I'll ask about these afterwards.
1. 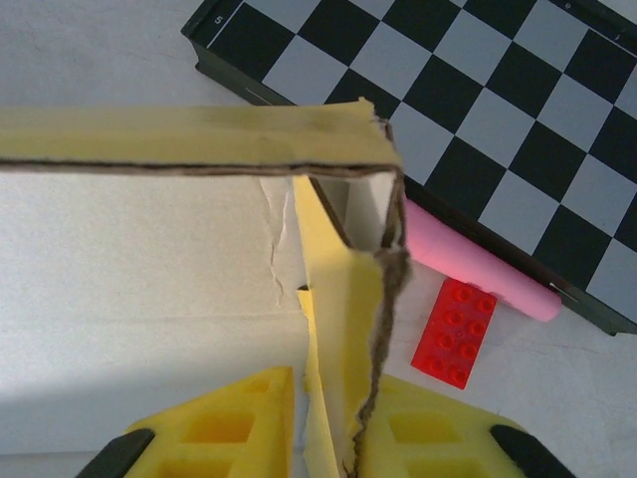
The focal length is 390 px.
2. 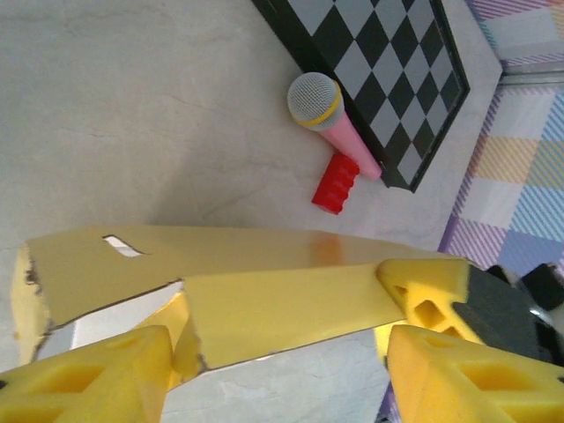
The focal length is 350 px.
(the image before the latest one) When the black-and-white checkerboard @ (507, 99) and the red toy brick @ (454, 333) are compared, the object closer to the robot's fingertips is the red toy brick.
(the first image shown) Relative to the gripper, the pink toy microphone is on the right.
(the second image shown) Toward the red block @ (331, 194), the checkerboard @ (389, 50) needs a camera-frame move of 56 millimetres to the left, 151 millimetres down and 31 millimetres forward.
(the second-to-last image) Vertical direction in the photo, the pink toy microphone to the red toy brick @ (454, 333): down.
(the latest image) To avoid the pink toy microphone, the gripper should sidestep left.
